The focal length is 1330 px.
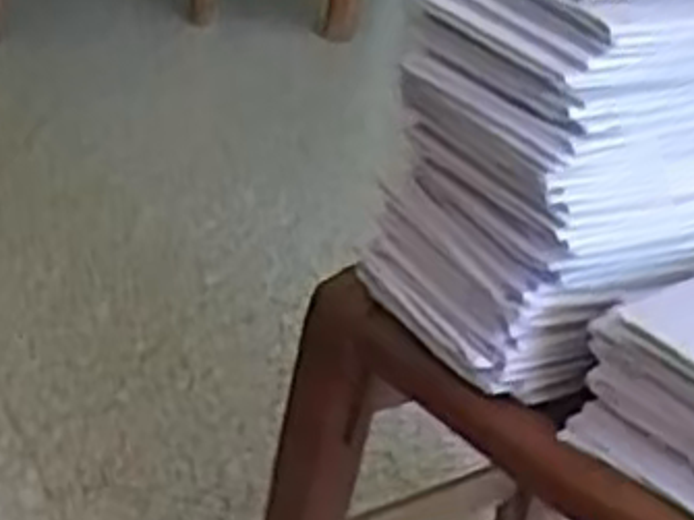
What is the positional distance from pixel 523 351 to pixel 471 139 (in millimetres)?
121

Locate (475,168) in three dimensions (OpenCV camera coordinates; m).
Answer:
(0.072, -0.052, 0.761)

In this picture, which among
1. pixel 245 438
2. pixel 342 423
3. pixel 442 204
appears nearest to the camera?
pixel 442 204

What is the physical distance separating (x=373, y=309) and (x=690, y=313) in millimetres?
205

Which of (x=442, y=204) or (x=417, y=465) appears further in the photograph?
(x=417, y=465)

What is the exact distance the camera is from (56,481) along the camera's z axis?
45.44 inches

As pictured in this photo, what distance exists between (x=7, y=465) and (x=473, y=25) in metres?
0.632

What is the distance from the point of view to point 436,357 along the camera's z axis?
0.800 metres

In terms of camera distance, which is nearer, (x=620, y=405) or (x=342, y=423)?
(x=620, y=405)

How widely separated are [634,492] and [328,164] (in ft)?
3.199

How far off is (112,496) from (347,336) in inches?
15.53

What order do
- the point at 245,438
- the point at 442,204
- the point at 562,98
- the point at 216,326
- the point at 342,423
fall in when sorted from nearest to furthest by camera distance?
1. the point at 562,98
2. the point at 442,204
3. the point at 342,423
4. the point at 245,438
5. the point at 216,326

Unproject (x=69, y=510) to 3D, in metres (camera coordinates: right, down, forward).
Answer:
(-0.230, 0.208, 1.097)

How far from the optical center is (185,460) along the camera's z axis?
118.7 cm

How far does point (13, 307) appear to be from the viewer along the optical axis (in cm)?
142.5

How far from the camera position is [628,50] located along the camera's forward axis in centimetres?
70.9

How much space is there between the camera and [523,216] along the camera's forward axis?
0.728m

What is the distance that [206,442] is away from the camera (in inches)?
47.59

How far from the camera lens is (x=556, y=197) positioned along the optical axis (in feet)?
2.284

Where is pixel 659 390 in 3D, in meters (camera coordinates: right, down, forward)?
(0.159, 0.066, 0.703)

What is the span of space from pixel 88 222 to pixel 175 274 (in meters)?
0.166

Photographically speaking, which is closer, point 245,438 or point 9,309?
point 245,438

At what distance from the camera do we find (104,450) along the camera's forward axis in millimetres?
1179
